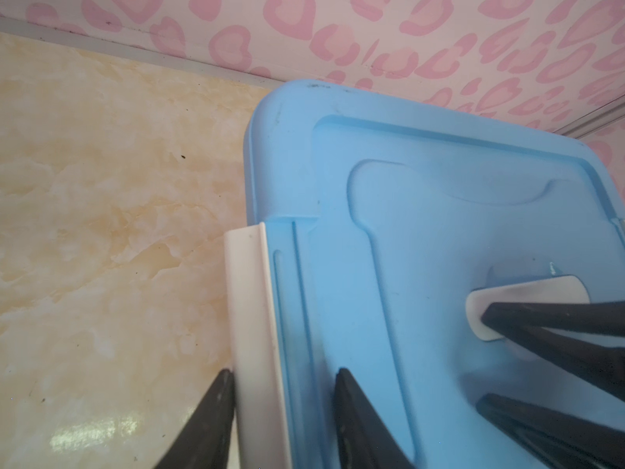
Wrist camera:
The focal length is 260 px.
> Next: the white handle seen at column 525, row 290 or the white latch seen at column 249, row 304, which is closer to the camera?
The white latch
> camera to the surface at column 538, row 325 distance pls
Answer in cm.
13.3 centimetres
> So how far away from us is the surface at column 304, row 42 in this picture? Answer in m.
0.351 metres
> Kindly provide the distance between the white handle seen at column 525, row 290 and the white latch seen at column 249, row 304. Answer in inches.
6.2 inches
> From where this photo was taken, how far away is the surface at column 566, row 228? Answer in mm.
213 millimetres
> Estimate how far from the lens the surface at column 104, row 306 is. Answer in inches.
8.1 inches
